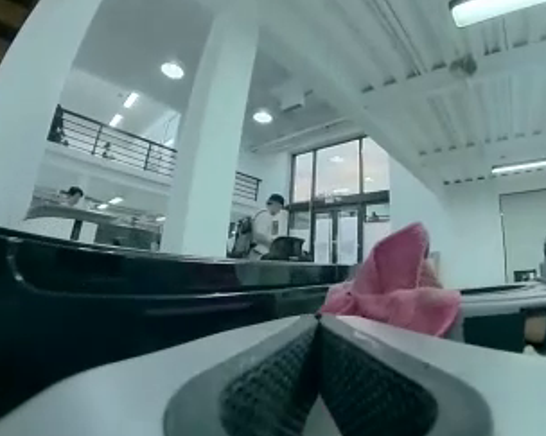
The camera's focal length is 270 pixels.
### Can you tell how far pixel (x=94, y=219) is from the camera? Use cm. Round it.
about 126 cm

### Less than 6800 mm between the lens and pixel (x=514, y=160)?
yep

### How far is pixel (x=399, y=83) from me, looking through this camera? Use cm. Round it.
about 221 cm

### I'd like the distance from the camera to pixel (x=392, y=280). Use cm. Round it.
about 16 cm

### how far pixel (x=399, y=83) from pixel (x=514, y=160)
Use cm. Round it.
about 263 cm

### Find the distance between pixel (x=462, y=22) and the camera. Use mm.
about 1089 mm

